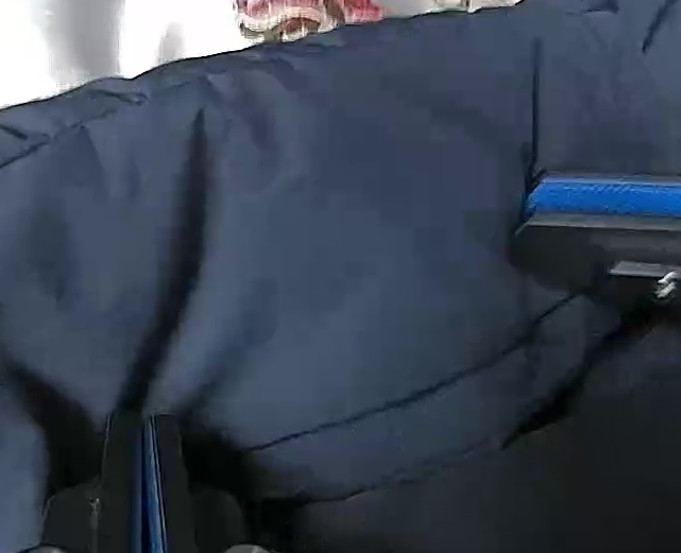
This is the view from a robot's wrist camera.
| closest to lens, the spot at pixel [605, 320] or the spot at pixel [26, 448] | the spot at pixel [26, 448] |
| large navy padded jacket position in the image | [196, 222] |
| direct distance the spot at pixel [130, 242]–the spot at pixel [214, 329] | 2.1cm |
